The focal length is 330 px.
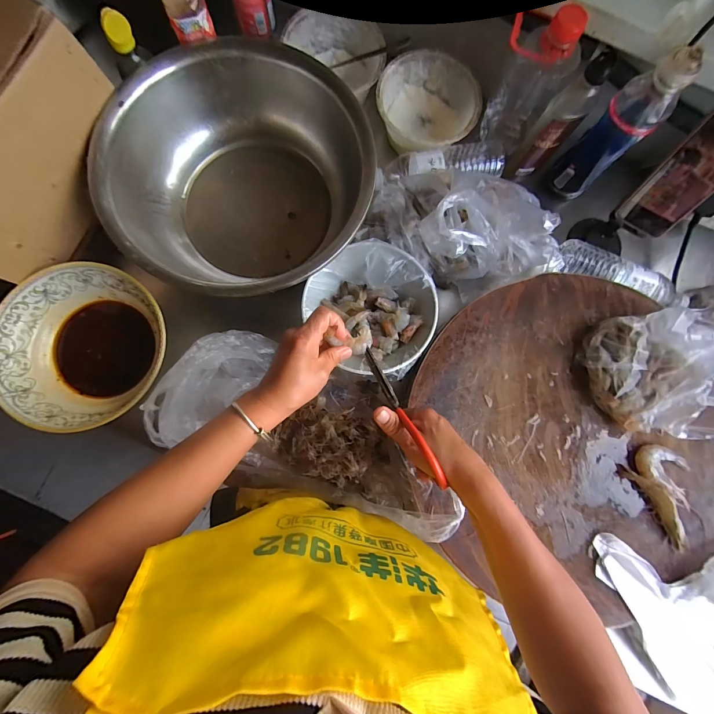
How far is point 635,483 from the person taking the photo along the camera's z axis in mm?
444

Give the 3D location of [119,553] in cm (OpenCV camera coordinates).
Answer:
(-18.5, 15.3, 25.4)

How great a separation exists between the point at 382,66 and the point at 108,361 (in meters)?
0.627

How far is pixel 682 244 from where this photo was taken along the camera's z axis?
527 mm

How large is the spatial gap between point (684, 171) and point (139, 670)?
2.318ft

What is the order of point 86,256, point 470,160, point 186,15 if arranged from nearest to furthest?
point 186,15, point 86,256, point 470,160

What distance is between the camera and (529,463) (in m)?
0.446

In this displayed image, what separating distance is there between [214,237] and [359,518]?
1.582 feet

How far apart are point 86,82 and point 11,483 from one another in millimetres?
1432

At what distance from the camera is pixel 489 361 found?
1.493ft

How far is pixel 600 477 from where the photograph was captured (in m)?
0.449

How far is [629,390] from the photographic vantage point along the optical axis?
429 mm

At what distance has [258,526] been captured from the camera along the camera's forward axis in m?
0.269

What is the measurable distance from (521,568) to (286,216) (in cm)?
56.7

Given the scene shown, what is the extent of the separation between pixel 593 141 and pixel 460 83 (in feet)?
0.746

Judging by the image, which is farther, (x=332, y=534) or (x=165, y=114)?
(x=165, y=114)

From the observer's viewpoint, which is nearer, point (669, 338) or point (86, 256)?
point (669, 338)

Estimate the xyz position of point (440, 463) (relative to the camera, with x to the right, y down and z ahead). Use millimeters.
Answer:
(83, 107, 326)

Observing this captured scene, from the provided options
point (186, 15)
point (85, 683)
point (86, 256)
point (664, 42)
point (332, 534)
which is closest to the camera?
point (85, 683)

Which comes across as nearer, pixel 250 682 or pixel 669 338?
pixel 250 682

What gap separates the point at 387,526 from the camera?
333 mm

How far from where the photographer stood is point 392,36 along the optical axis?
0.518m

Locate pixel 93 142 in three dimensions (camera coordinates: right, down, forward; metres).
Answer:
(-0.351, -0.285, 0.435)
